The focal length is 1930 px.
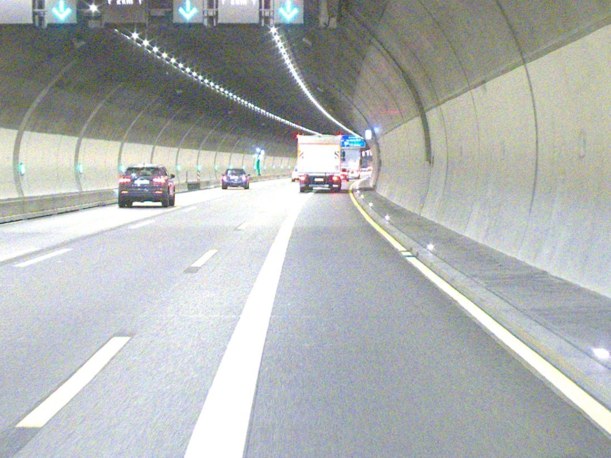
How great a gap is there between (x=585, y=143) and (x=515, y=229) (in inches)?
296

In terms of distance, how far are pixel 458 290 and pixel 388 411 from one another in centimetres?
1200

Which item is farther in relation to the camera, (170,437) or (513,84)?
(513,84)

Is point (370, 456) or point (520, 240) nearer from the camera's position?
point (370, 456)

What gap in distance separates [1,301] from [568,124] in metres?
9.72

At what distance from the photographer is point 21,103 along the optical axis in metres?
78.6

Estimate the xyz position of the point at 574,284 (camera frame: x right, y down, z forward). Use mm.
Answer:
(3270, 663, 23384)

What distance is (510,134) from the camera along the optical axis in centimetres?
3593

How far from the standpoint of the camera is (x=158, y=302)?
21.2m

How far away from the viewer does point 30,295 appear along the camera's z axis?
869 inches

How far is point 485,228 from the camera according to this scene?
3882cm

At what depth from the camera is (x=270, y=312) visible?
1975 cm

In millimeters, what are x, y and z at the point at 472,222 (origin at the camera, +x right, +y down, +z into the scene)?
(3627, -137, 41802)

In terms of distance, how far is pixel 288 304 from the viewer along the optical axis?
21316mm

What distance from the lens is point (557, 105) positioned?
28.4m

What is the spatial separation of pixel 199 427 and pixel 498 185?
27349 mm

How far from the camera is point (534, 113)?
103 feet

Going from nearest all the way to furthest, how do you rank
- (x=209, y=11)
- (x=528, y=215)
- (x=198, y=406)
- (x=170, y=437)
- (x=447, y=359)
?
(x=170, y=437) → (x=198, y=406) → (x=447, y=359) → (x=528, y=215) → (x=209, y=11)

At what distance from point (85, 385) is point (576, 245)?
13.0 metres

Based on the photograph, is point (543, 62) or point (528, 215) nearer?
point (543, 62)

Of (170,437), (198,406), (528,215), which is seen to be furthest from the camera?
(528,215)

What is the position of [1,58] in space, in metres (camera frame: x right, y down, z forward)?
(-10.84, -6.03, 68.51)

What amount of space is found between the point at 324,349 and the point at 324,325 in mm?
2222
